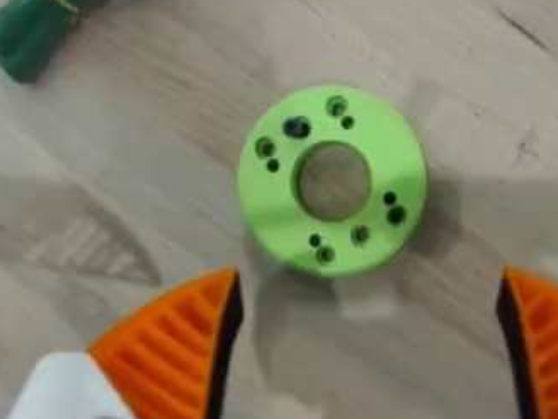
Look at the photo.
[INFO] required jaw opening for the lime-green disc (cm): 8.8
